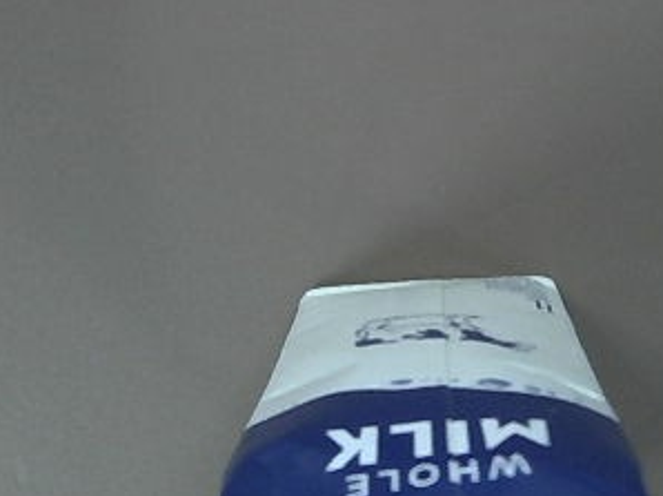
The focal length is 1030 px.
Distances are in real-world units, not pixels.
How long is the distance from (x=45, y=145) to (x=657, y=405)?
0.196m

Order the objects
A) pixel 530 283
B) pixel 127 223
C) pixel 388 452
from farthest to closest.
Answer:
pixel 127 223
pixel 530 283
pixel 388 452

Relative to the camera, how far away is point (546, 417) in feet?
0.629

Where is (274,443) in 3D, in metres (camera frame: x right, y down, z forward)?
(-0.010, 0.036, 0.195)

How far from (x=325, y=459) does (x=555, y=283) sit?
0.133 meters

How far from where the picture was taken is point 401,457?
0.596 ft

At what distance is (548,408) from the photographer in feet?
0.639

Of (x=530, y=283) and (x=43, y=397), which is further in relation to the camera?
(x=43, y=397)

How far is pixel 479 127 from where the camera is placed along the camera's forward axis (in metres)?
0.294

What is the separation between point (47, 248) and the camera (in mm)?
317

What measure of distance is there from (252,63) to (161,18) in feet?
0.096

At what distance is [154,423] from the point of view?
1.053ft

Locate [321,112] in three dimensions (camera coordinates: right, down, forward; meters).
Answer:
(-0.003, -0.039, 0.300)

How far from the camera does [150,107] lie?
30.6 centimetres

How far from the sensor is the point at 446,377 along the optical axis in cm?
20.3

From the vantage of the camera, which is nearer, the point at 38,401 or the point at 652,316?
the point at 652,316

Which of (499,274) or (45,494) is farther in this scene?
(45,494)

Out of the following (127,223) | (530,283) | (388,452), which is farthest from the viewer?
(127,223)

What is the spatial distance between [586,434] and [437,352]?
1.54 inches

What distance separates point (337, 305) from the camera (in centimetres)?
27.9

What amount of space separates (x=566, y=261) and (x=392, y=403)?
11.9 centimetres

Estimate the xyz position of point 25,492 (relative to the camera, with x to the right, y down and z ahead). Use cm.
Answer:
(-9.3, 7.5, 33.0)

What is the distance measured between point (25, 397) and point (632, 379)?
182 millimetres
